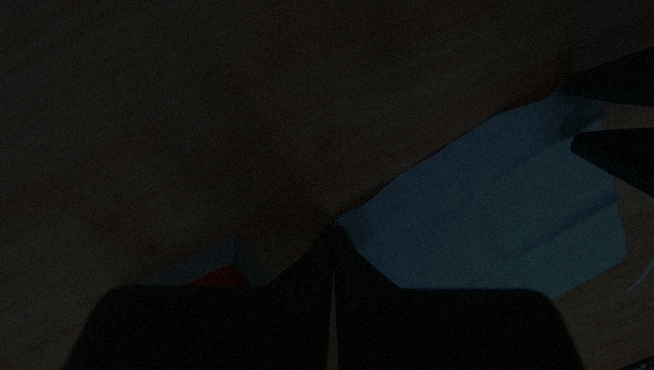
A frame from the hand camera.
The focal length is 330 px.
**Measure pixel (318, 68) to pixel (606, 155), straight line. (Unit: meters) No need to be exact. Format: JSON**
{"result_m": 0.11}

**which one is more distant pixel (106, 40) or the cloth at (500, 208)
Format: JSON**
{"result": "cloth at (500, 208)"}

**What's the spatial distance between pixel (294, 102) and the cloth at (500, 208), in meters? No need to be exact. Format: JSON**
{"result_m": 0.11}

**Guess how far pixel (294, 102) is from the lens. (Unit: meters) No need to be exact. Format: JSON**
{"result_m": 0.12}

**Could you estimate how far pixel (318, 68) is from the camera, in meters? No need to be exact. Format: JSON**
{"result_m": 0.12}

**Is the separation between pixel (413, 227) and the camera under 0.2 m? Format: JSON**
{"result": true}

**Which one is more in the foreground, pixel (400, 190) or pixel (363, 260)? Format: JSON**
{"result": "pixel (363, 260)"}

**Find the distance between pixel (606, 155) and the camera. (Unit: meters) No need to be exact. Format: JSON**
{"result_m": 0.12}

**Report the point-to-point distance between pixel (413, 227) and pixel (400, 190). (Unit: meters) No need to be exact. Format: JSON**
{"result_m": 0.02}

